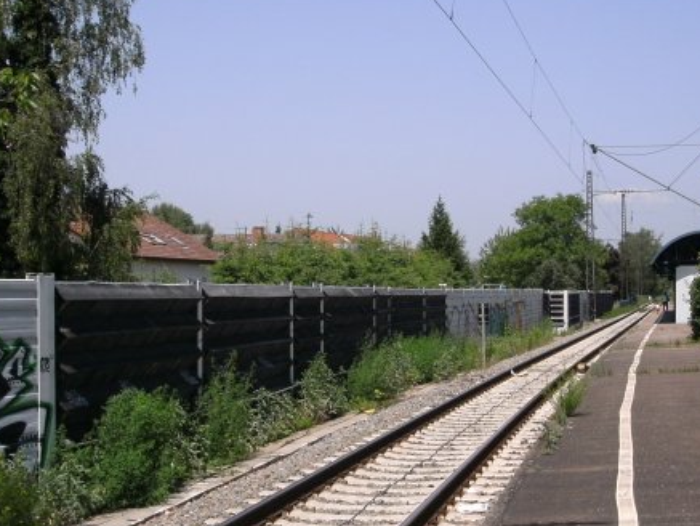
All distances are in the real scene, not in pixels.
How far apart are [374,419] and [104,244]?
18.5 metres

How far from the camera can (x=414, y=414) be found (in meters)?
17.8

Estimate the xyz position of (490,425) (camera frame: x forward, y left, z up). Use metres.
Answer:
(15.88, -2.11, -2.44)

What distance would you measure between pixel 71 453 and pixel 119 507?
0.68m

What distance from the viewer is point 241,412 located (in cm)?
1339

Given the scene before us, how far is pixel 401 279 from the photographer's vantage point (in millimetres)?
51062

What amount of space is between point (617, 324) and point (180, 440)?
64261mm

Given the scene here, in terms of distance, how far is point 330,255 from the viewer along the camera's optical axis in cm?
5012

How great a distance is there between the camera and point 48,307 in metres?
10.0

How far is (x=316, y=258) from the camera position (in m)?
49.2

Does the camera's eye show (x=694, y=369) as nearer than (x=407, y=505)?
No

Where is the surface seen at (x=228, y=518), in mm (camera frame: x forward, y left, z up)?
(9084, 1027, -2164)

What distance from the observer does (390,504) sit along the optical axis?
10.1m

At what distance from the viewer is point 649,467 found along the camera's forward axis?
11.1 m

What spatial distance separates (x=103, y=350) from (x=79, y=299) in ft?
2.49

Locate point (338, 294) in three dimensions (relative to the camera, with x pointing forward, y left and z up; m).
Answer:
(19.92, 0.20, -0.58)

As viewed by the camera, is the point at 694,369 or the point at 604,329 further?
the point at 604,329

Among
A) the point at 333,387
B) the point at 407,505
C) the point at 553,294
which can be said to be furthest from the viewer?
the point at 553,294

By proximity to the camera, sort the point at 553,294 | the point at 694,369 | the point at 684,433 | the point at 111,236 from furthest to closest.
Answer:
the point at 553,294 > the point at 111,236 > the point at 694,369 > the point at 684,433

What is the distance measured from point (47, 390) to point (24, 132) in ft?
74.1

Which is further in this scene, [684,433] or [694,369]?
[694,369]

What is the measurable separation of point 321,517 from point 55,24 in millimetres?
27853

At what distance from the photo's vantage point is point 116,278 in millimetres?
33421
